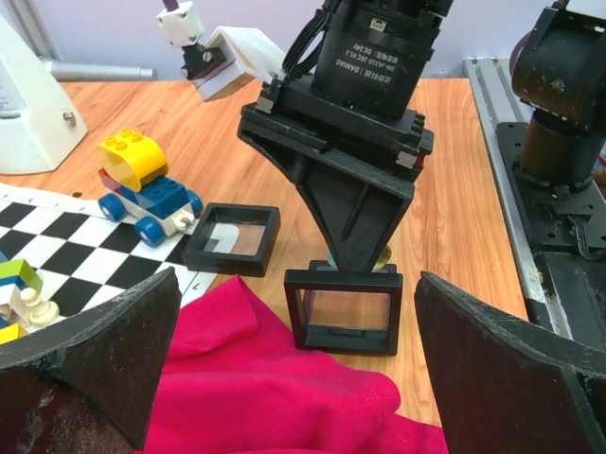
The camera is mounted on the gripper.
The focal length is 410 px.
**To grab the yellow toy block at pixel x=131, y=153, should the operator jog the gripper to the right or left, as seen in the camera image?**
left

**For someone standing behind the camera and looking the same way, is the yellow toy block at pixel x=131, y=153 to their right or left?**
left

